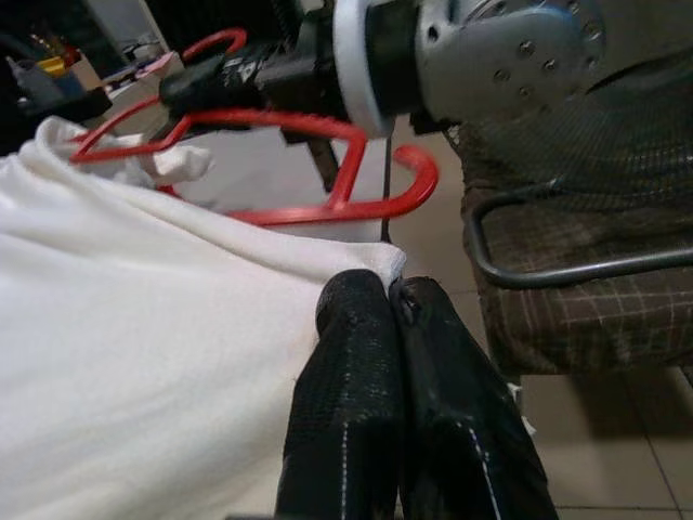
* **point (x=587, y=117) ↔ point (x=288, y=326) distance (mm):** 545
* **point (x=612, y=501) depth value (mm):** 781
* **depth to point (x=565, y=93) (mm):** 172
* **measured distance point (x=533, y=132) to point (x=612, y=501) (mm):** 685
